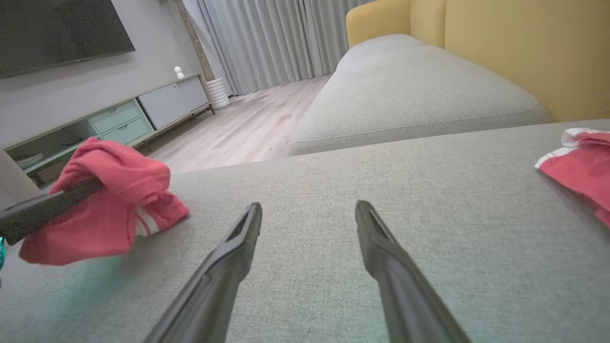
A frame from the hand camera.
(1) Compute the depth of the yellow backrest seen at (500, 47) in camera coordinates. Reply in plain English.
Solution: The estimated depth of the yellow backrest seen at (500, 47) from the camera is 63 centimeters.
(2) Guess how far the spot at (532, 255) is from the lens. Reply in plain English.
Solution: The distance from the camera to the spot at (532, 255) is 15 centimeters.
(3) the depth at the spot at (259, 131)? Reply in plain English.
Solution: The estimated depth of the spot at (259, 131) from the camera is 186 centimeters.
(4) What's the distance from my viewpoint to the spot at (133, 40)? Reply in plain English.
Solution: From the lens, the spot at (133, 40) is about 231 centimeters away.
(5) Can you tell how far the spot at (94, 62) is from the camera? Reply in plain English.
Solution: The camera is separated from the spot at (94, 62) by 198 centimeters.
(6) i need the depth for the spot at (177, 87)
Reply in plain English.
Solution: From the viewpoint of this photo, the spot at (177, 87) is 239 centimeters away.
